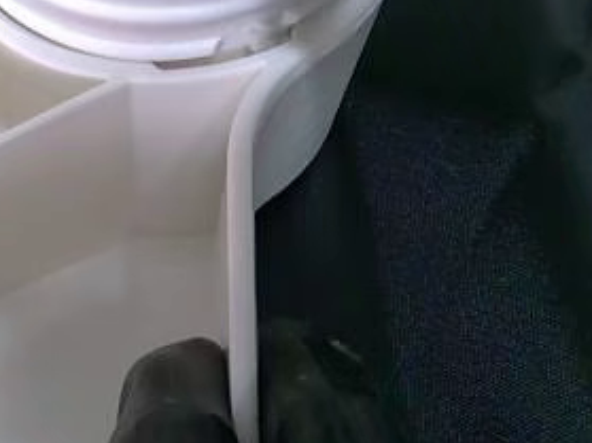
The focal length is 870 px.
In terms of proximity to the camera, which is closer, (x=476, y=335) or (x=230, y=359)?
(x=230, y=359)

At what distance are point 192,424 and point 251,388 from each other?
1.2cm

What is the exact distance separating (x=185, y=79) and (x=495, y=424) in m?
0.068

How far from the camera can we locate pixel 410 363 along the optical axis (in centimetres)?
13.3

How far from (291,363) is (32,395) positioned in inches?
2.40

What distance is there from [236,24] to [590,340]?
0.075m

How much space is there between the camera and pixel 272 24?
4.08 inches

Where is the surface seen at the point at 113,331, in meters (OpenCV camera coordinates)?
(-0.029, 0.017, 0.133)

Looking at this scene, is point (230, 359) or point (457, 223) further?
point (457, 223)

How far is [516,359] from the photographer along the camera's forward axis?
0.136m

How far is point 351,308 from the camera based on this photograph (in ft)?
0.450

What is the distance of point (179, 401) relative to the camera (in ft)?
0.236

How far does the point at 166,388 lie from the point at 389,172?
0.275ft

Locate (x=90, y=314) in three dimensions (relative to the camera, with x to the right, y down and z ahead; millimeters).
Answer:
(-32, 15, 133)

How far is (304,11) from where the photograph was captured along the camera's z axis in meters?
0.105

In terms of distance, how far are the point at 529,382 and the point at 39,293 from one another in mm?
76

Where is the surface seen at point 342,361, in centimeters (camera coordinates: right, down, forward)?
(0.4, 1.4, 8.5)

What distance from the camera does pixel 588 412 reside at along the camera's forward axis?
0.432ft

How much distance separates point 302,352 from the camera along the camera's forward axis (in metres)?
0.082

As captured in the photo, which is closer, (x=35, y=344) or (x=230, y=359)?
(x=230, y=359)

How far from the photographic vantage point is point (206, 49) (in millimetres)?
103
